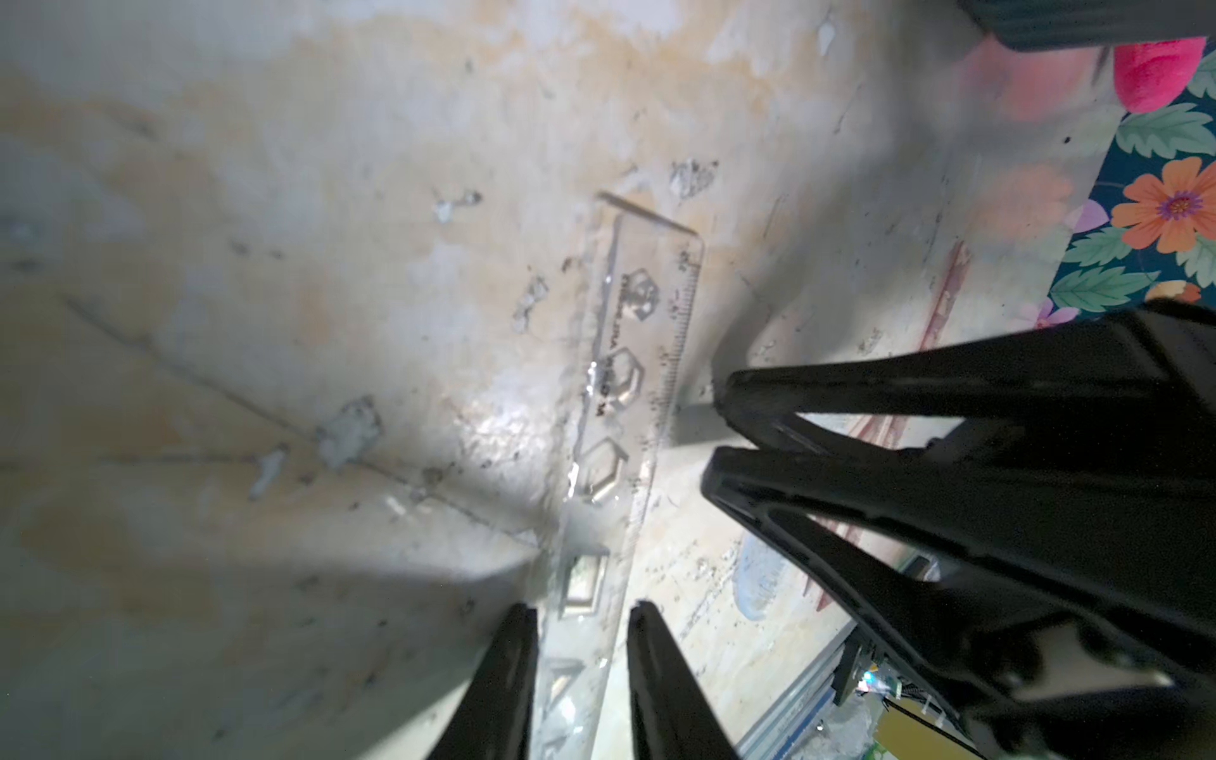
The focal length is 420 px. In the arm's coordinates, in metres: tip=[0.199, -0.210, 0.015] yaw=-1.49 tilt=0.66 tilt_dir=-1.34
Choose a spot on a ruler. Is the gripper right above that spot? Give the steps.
Ruler: at (643, 254)
Going straight down, the gripper lands at: (570, 600)
Error right in the image ≈ 0.018 m
Error up in the image ≈ 0.073 m
Image right, in the arm's axes = (cos(yaw), sin(yaw)) = (cos(-1.49), sin(-1.49)) = (0.081, -0.997)
Image up, in the arm's axes = (-sin(yaw), cos(yaw)) = (0.997, 0.081)
Move = error right · image right + error up · image up = 0.018 · (0.081, -0.997) + 0.073 · (0.997, 0.081) = (0.074, -0.012) m
Goal = tip + move = (0.199, -0.210) + (0.074, -0.012) = (0.273, -0.222) m
Distance to move = √(0.074² + (-0.012)²) = 0.075 m
Lined up (within 0.02 m)? 0.075 ≥ 0.02, so no
